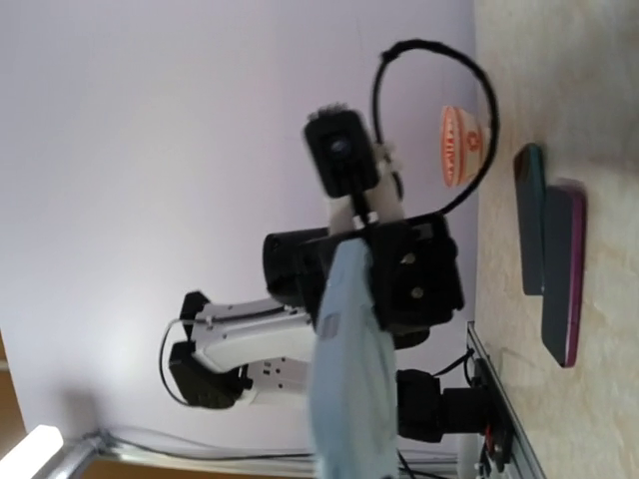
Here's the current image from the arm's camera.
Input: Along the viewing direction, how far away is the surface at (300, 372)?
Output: About 592 millimetres from the camera.
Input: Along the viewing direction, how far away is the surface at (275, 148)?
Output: About 825 millimetres from the camera.
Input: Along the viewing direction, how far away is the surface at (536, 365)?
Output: About 480 millimetres from the camera.
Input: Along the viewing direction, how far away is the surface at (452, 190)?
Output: About 806 millimetres from the camera.
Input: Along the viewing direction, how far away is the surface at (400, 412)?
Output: About 616 millimetres from the camera.
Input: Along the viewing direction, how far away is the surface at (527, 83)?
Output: About 486 millimetres from the camera.
